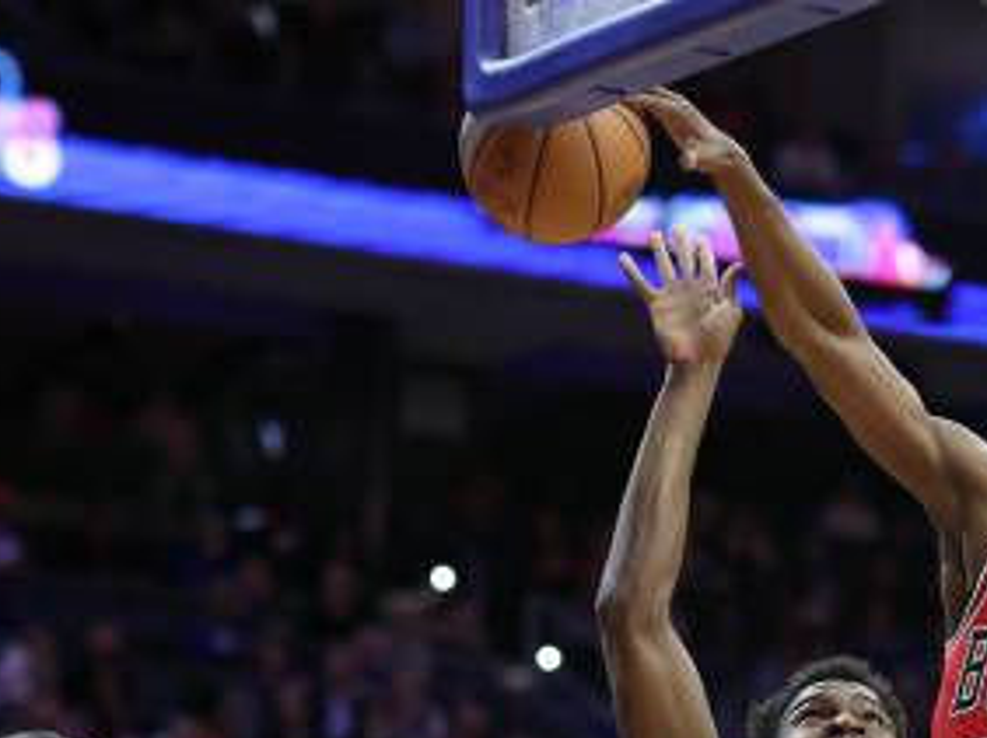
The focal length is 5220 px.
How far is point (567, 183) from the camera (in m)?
9.71
